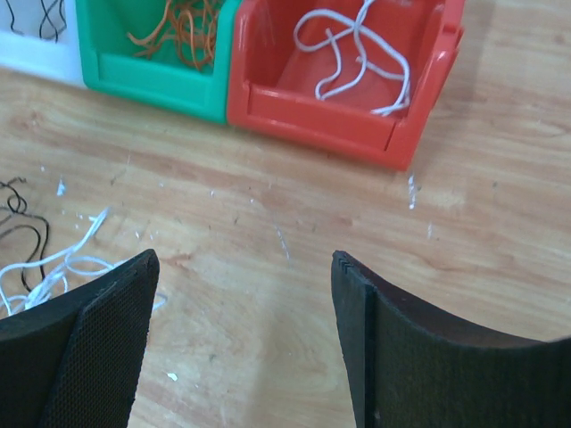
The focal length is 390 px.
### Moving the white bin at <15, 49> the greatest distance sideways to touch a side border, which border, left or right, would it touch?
right

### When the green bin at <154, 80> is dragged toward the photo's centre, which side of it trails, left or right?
left

